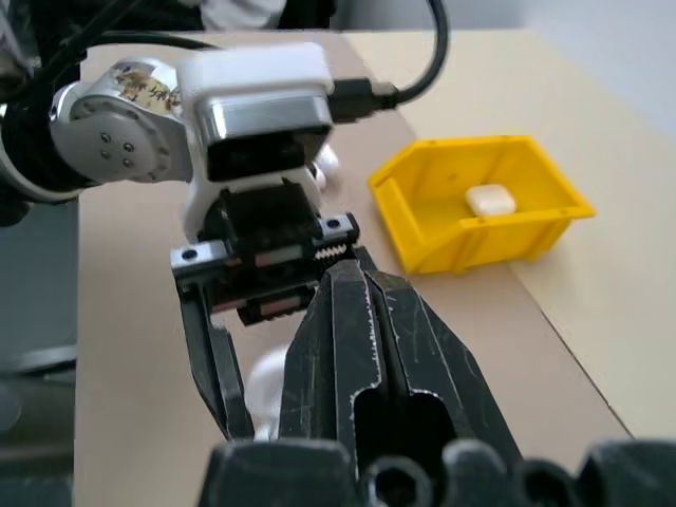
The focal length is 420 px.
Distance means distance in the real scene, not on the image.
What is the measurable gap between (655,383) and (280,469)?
1.378 feet

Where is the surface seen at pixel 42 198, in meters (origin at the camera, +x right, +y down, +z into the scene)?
(-0.186, -0.033, 0.261)

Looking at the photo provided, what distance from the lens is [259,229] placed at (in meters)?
0.166

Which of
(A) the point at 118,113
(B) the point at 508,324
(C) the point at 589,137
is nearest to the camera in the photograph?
(A) the point at 118,113

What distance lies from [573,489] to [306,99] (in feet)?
0.399

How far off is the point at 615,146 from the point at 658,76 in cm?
14.5

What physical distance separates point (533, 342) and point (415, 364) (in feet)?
1.120

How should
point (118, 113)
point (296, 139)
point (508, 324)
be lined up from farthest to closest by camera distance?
point (508, 324), point (118, 113), point (296, 139)

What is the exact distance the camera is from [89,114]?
214 mm

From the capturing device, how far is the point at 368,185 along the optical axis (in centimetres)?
41.1

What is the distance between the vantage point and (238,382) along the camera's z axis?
5.37 inches

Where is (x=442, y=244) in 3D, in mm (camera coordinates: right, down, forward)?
(86, -5, 338)

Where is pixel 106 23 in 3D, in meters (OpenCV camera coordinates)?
(-0.106, -0.105, 0.190)

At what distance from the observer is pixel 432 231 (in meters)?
0.420

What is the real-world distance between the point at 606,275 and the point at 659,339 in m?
0.073

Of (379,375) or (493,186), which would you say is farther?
(493,186)

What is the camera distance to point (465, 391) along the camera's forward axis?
0.062 m

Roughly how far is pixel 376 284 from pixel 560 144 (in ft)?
1.917

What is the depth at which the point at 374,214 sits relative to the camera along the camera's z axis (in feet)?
1.374

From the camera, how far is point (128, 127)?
21.4cm

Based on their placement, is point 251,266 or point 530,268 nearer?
point 251,266

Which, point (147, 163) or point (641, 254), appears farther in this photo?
point (641, 254)

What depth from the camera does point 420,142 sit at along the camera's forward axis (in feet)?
1.280
